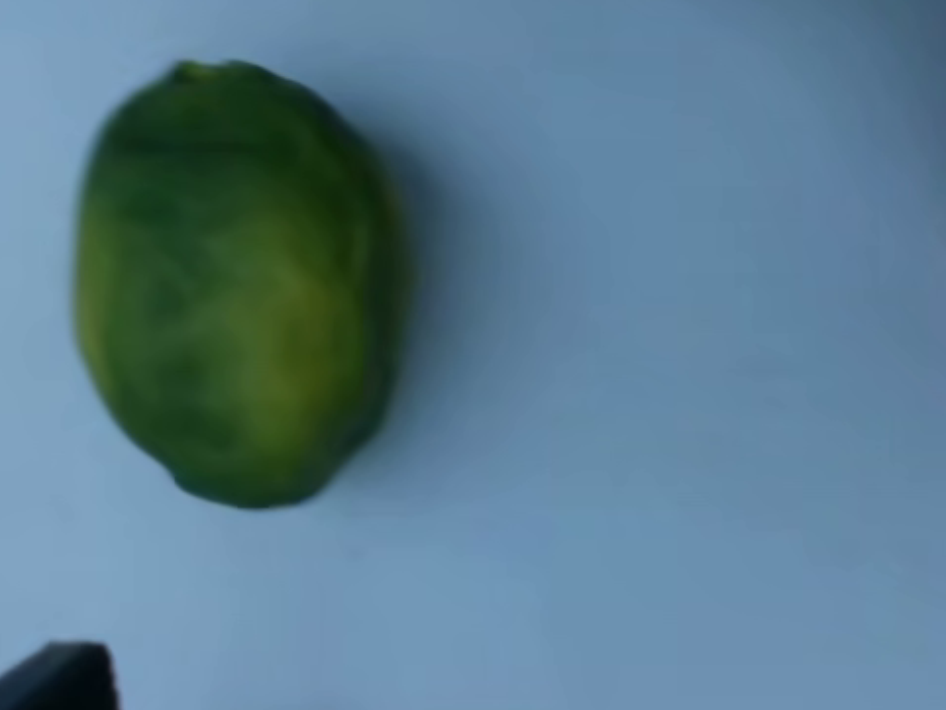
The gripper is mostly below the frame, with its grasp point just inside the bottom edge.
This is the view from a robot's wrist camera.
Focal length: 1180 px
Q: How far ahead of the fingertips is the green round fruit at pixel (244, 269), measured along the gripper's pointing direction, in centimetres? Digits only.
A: 10.6
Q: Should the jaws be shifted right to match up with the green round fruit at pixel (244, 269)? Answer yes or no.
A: No.
